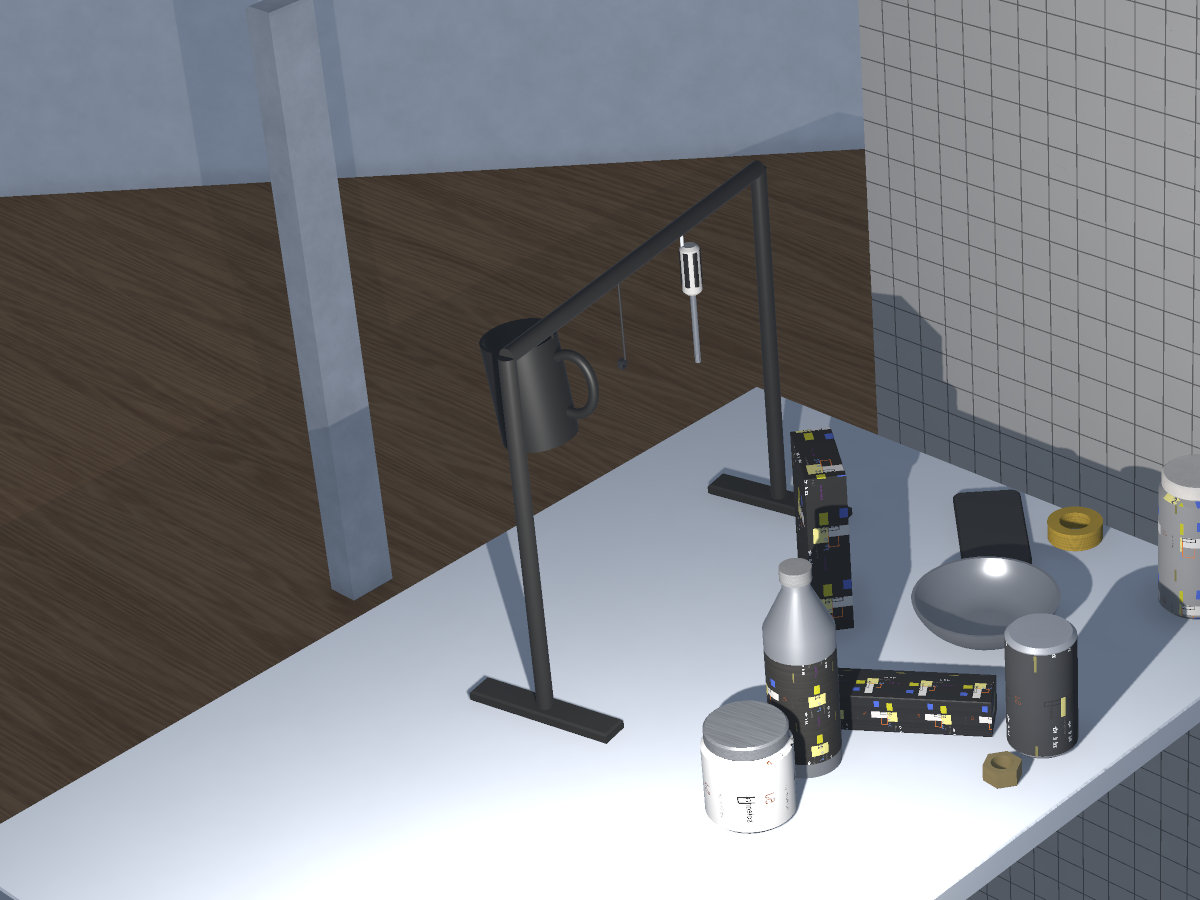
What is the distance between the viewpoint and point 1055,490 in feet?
11.845

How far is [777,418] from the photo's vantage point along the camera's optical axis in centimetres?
329.1

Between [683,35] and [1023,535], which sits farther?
[683,35]

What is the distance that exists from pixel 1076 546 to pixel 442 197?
3.040m

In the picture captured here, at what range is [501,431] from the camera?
295.7 centimetres

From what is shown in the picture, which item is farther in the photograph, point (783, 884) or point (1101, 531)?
point (1101, 531)

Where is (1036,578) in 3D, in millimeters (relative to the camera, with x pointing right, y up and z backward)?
(431, -127, -3132)

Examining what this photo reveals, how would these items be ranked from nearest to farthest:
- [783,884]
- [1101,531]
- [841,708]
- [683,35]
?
[783,884], [841,708], [1101,531], [683,35]

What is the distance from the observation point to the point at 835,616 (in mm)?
3128

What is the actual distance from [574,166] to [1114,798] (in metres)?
2.685

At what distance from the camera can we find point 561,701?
120.03 inches

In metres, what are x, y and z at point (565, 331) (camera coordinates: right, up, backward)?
(-0.061, 0.208, -5.580)

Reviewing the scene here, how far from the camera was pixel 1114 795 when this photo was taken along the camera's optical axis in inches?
147.74

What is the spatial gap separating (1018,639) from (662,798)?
0.357 meters

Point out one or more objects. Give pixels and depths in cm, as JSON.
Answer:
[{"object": "can", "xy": [1041, 685], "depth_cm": 287.9}, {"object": "box", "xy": [823, 519], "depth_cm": 307.2}]

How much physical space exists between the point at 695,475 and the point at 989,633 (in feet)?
1.471

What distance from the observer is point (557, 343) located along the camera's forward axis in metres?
2.923

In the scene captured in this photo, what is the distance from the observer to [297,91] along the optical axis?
175.80 inches
